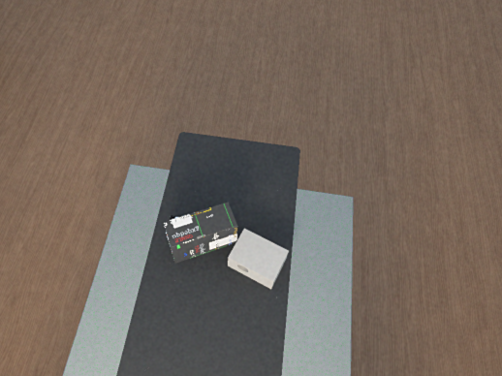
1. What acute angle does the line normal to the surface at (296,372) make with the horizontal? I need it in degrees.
90
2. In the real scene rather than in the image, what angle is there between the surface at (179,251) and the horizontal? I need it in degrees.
90
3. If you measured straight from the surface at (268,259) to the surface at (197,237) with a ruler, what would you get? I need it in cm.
15.7
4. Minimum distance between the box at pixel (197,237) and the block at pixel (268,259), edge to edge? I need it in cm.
0.8
